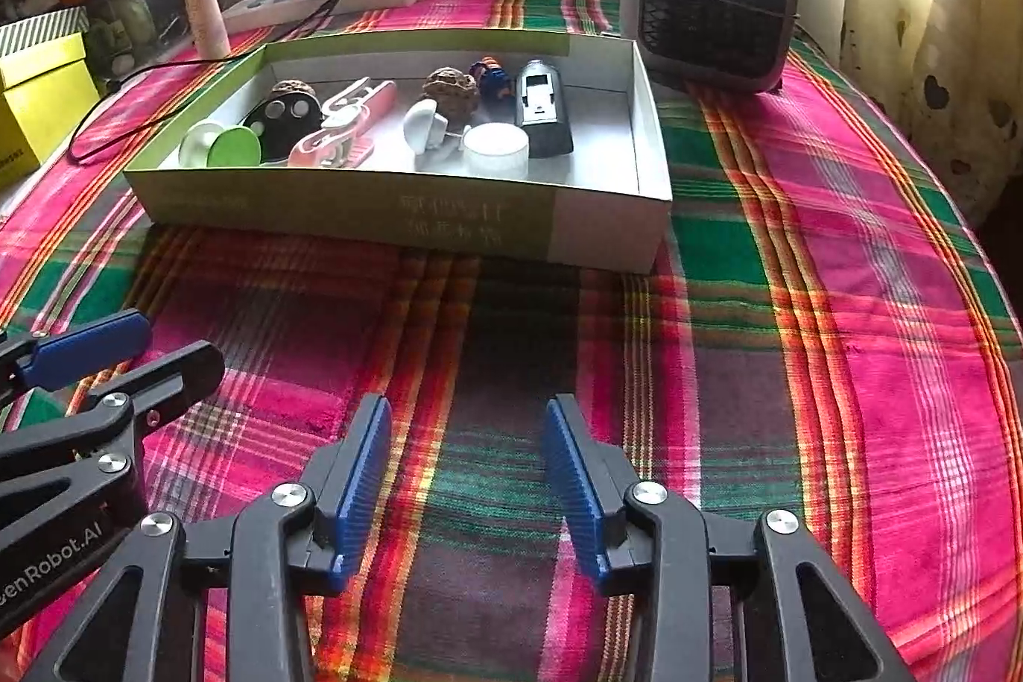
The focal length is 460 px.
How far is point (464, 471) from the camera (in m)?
0.119
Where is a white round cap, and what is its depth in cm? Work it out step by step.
Location: (494, 149)
Opposite edges: (464, 150), (528, 150)
Span in the image = 528 − 464 = 64 px
Physical span ≈ 2.6 cm
Distance from the camera = focal length × physical span / span in the image = 460 × 2.6 / 64 = 18.7 cm
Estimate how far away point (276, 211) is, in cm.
17.2
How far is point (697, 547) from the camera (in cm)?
6.0
